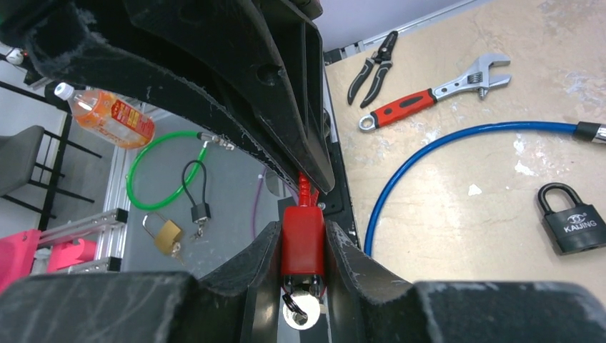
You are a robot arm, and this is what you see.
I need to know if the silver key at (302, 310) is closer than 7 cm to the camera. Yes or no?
No
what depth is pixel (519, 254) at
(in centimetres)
Approximately 39.6 cm.
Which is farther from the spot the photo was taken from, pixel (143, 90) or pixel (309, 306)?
I'd go with pixel (309, 306).
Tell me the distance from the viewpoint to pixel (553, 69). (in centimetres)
Approximately 46.7 cm.
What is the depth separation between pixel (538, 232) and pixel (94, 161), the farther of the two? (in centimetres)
Roughly 187.9 cm.
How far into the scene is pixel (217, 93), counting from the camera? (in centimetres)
Somewhere near 10.5 cm.
